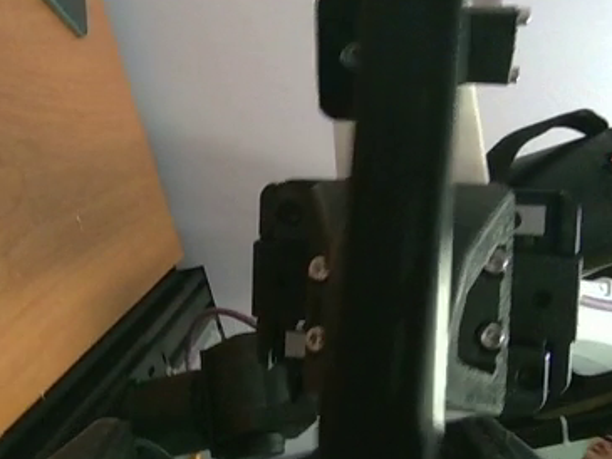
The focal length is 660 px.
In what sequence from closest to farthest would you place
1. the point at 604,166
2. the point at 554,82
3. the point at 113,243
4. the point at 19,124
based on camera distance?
the point at 604,166 < the point at 19,124 < the point at 113,243 < the point at 554,82

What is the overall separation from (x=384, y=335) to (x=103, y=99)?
0.615m

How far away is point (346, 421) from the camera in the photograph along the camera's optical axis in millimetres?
88

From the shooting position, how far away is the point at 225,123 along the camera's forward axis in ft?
2.526

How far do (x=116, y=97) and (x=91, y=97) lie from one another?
0.066 m

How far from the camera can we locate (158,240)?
0.699 metres

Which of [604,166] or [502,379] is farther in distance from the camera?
[604,166]

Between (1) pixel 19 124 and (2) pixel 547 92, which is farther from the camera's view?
(2) pixel 547 92

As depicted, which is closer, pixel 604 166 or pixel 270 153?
pixel 604 166

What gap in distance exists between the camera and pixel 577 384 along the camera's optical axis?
0.517 meters

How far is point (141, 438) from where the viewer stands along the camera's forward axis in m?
0.490

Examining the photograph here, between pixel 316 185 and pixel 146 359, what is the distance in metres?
0.416

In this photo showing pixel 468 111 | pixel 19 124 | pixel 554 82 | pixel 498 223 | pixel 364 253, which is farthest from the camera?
pixel 554 82

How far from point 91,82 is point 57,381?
0.308 m

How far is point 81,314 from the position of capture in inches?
19.67

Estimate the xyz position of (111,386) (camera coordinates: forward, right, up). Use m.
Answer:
(0.502, -0.150, -0.120)

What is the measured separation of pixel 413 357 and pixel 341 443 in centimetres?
1.5

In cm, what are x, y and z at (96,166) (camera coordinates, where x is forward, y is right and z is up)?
(59.0, -19.1, 5.7)

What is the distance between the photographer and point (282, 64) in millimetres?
753

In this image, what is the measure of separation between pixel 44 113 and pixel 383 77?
48.8 cm

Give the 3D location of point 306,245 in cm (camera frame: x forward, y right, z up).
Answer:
(21.1, 0.0, -0.5)

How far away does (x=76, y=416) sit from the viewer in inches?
17.56

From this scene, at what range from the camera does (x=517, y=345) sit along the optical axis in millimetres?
202
